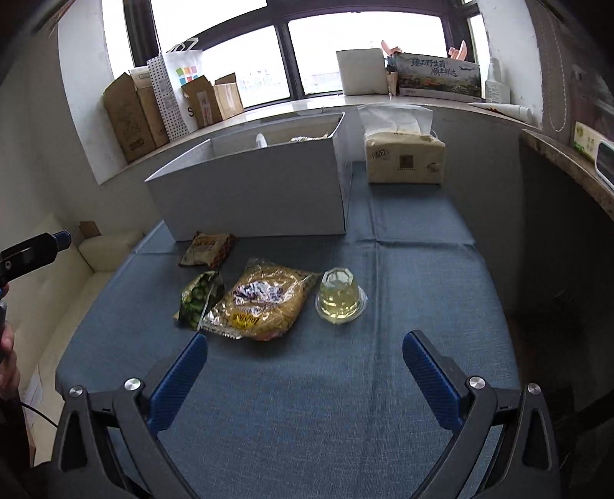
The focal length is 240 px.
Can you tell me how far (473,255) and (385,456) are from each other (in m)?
0.224

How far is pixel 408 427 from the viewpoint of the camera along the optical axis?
4.76 inches

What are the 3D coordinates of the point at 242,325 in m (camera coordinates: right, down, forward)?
(-0.051, 0.051, 0.193)

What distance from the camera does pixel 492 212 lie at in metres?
0.450

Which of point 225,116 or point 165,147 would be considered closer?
point 165,147

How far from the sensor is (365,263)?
242 mm

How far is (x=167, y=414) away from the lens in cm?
6.2

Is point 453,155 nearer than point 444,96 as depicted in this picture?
Yes

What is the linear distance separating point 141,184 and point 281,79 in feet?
2.396

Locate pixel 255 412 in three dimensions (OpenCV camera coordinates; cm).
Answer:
(-3.6, 11.1, 15.1)

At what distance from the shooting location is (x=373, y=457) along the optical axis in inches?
4.39

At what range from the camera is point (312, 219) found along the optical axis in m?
0.280

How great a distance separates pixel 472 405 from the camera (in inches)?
1.99

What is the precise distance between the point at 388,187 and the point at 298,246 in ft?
0.635

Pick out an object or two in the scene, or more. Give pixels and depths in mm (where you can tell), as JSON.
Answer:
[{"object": "tissue pack", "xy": [402, 157], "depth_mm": 325}, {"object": "green pea packet", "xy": [199, 293], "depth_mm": 217}, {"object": "clear jelly cup", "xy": [341, 295]}, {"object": "brown packet", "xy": [209, 249], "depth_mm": 287}, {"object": "white box", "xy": [253, 195], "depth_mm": 272}, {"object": "round yellow packet", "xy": [264, 303], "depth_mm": 205}]

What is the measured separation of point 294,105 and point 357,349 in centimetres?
68.1

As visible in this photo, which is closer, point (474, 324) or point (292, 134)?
point (474, 324)

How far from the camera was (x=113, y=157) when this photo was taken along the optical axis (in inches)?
27.39
